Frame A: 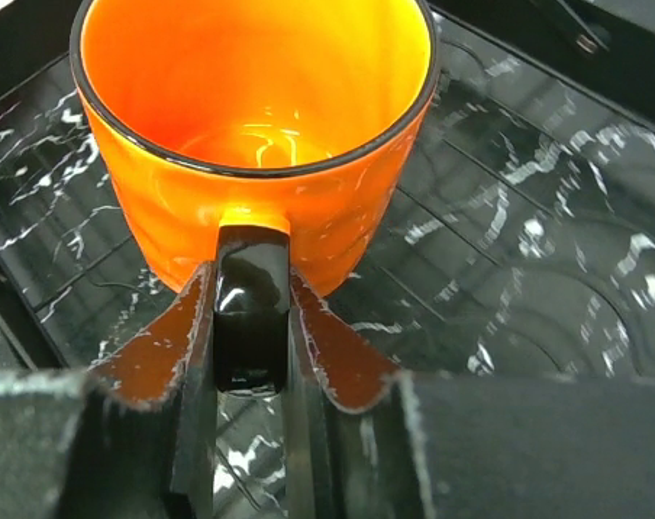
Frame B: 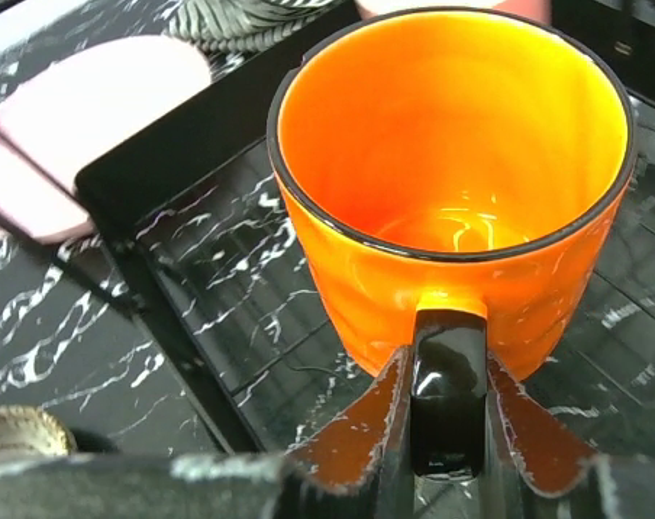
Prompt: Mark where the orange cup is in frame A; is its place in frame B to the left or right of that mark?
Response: Right.

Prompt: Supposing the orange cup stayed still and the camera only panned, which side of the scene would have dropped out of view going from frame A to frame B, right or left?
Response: Right.

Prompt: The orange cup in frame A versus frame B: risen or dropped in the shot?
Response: Risen.

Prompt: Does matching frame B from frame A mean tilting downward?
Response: No.

